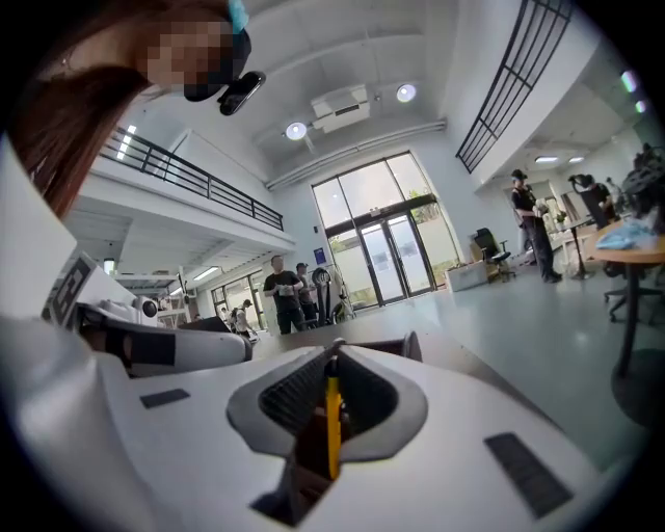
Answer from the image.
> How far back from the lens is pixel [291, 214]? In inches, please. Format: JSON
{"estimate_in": 174.3}
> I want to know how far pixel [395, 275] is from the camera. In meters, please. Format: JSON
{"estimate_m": 3.896}
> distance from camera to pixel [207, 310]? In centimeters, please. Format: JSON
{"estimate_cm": 518.1}
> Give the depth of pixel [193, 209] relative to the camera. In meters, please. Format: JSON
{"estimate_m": 1.747}
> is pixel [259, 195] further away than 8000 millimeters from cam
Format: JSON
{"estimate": false}
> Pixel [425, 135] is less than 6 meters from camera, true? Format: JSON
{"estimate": true}
